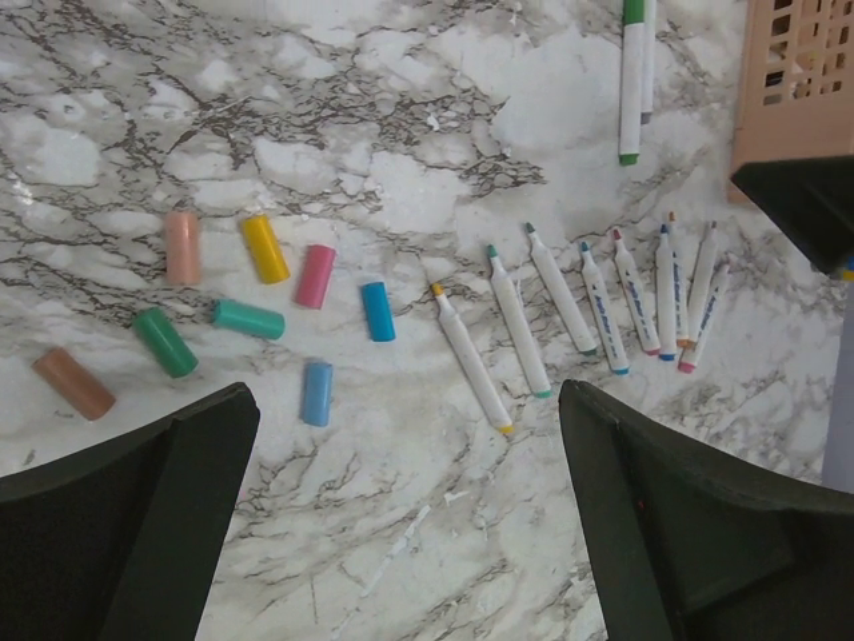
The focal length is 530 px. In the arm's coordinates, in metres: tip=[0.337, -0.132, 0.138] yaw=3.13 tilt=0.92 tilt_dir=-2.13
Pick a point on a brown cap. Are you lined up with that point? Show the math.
Brown cap: pixel (58, 367)
Where the gripper would land, going straight down: (273, 341)
Error right in the picture ≈ -0.084 m
Error up in the picture ≈ -0.002 m
Picture right, in the arm's axes = (cos(yaw), sin(yaw)) = (cos(3.13), sin(3.13)) = (-1.000, 0.012)
Picture up, in the arm's axes = (-sin(yaw), cos(yaw)) = (-0.012, -1.000)
Move = error right × picture right + error up × picture up = -0.084 × (-1.000, 0.012) + (-0.002) × (-0.012, -1.000) = (0.084, 0.001) m
Target = tip + move = (0.337, -0.132) + (0.084, 0.001) = (0.421, -0.131) m
Length of the move = √(0.084² + 0.001²) = 0.084 m
Lined up (within 0.02 m)? 0.084 ≥ 0.02, so no
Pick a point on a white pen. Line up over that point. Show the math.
White pen: pixel (547, 266)
Where the gripper would land, going straight down: (273, 341)
Error right in the picture ≈ 0.178 m
Error up in the picture ≈ 0.033 m
Picture right, in the arm's axes = (cos(yaw), sin(yaw)) = (cos(3.13), sin(3.13)) = (-1.000, 0.012)
Picture up, in the arm's axes = (-sin(yaw), cos(yaw)) = (-0.012, -1.000)
Move = error right × picture right + error up × picture up = 0.178 × (-1.000, 0.012) + 0.033 × (-0.012, -1.000) = (-0.178, -0.031) m
Target = tip + move = (0.337, -0.132) + (-0.178, -0.031) = (0.159, -0.163) m
Length of the move = √((-0.178)² + (-0.031)²) = 0.181 m
Lined up before moving (within 0.02 m)? 0.181 ≥ 0.02, so no
